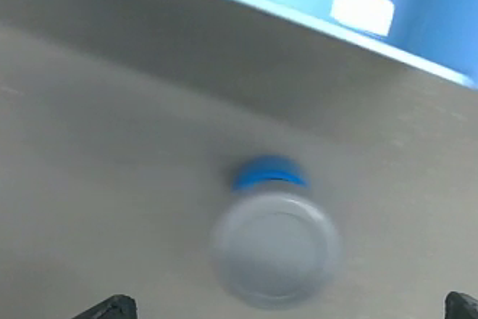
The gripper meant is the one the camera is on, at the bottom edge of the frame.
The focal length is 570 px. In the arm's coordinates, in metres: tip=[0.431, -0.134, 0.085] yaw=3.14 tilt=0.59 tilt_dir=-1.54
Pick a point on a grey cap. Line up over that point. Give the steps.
Grey cap: at (274, 239)
Where the gripper would land: (287, 309)
Gap right in the image ≈ -0.003 m
Gap up in the image ≈ 0.019 m
Image right, in the arm's axes = (cos(yaw), sin(yaw)) = (cos(3.14), sin(3.14)) = (-1.000, 0.002)
Image up, in the arm's axes = (-sin(yaw), cos(yaw)) = (-0.002, -1.000)
Move = gap right · image right + gap up · image up = -0.003 · (-1.000, 0.002) + 0.019 · (-0.002, -1.000) = (0.003, -0.019) m
Goal = tip + move = (0.431, -0.134) + (0.003, -0.019) = (0.434, -0.153) m
Length of the move = √(0.003² + (-0.019)²) = 0.019 m
Lined up to begin with (within 0.02 m)? 0.019 < 0.02, so yes
